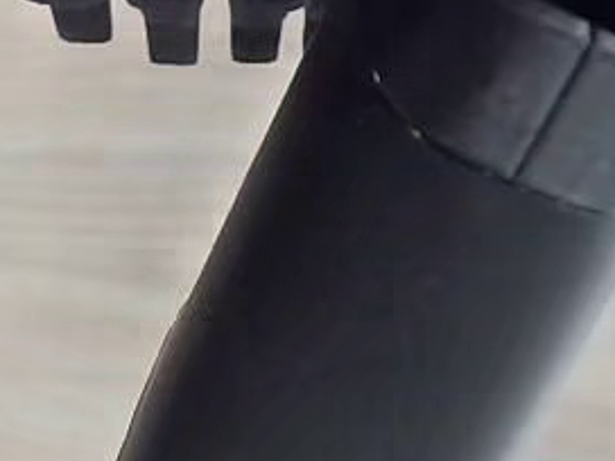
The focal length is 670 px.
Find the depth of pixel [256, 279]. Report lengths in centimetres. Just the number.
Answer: 5.5
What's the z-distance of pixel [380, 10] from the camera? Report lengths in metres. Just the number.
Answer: 0.051
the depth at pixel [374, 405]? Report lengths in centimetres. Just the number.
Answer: 5.3
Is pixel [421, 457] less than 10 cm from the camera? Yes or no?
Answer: yes
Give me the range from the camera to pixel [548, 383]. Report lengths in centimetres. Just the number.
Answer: 5.4
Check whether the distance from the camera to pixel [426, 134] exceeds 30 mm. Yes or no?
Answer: yes
